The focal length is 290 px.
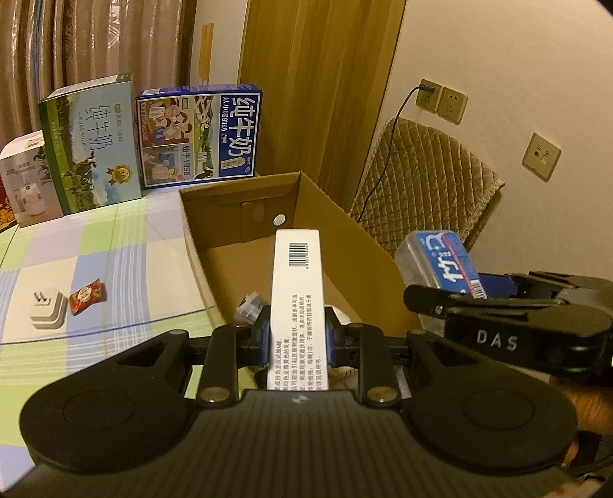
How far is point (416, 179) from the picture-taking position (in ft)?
2.46

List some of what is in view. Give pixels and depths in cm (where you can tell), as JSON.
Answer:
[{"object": "open cardboard box", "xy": [345, 226], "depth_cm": 40.4}, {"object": "red snack packet", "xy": [86, 297], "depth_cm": 33.8}, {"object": "padded chair", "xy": [422, 180], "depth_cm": 73.6}, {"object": "checked tablecloth", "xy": [115, 249], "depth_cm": 44.4}, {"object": "white charger plug", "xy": [46, 314]}, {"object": "long white carton", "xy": [297, 284], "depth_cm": 14.0}]

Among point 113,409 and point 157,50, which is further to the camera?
point 157,50

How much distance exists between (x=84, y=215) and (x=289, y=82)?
23.57 inches

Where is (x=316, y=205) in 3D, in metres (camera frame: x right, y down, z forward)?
(0.028, -0.061, 0.460)

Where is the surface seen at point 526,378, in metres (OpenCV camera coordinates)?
(0.061, 0.036, 0.052)

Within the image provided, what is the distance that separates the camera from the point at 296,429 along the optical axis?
0.163 feet

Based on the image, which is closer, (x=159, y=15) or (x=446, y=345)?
(x=446, y=345)

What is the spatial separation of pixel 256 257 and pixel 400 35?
0.83 metres

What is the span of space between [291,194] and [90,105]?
0.43m

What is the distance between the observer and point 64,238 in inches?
17.06

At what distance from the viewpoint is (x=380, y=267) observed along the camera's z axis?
1.167ft

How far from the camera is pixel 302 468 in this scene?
3.9 cm

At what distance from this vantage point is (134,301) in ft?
1.23

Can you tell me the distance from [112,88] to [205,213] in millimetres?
311

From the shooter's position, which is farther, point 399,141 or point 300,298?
point 399,141

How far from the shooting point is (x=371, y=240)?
36.0cm

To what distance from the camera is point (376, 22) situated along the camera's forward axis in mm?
643
